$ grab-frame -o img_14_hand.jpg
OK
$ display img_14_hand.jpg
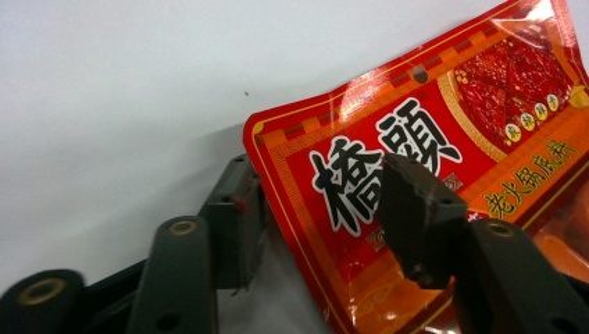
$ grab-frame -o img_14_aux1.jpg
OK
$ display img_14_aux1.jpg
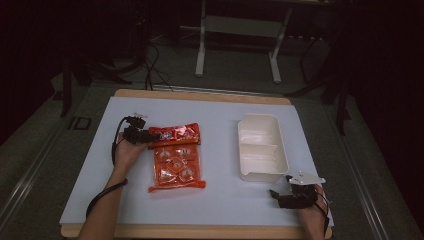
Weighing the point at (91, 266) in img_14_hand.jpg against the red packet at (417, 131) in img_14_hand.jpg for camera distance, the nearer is the point at (91, 266) in img_14_hand.jpg.
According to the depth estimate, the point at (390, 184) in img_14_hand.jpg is 9.1 cm from the camera.
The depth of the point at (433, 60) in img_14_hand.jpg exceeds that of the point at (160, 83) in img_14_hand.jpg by 3.6 cm.
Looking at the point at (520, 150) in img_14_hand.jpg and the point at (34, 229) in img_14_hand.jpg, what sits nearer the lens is the point at (34, 229) in img_14_hand.jpg.
